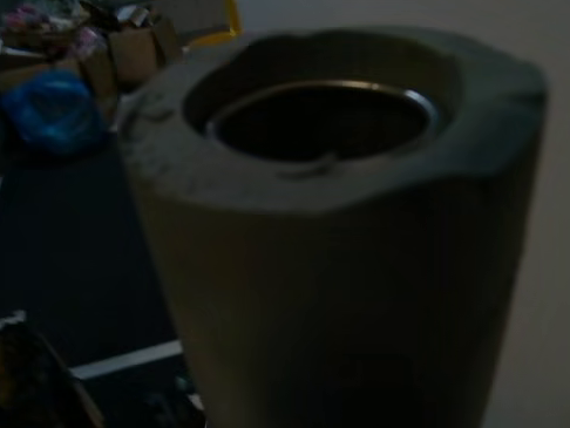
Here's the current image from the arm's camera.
Input: The spot at pixel x=495, y=111 — depth?
Output: That's 0.081 m.
Input: What's the straight distance from the spot at pixel x=360, y=147 over to the spot at pixel x=483, y=209?
Output: Approximately 0.042 m.
Input: Estimate the distance between the camera and the spot at pixel x=429, y=371.
Output: It's about 0.086 m away.
